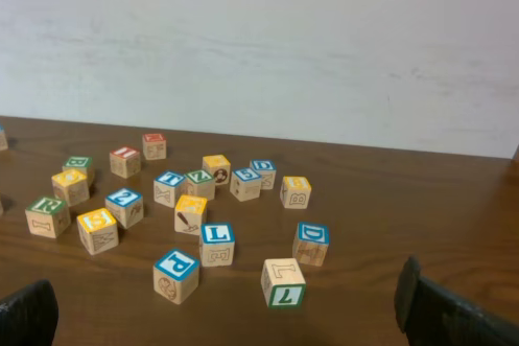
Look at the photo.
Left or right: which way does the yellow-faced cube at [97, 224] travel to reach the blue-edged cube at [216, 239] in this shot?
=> Right
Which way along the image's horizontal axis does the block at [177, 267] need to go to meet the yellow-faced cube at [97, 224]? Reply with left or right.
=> Left
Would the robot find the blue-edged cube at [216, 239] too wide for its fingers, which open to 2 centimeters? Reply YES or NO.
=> YES
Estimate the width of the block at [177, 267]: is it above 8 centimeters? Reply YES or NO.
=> NO
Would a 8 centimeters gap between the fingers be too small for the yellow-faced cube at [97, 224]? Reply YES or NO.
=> NO
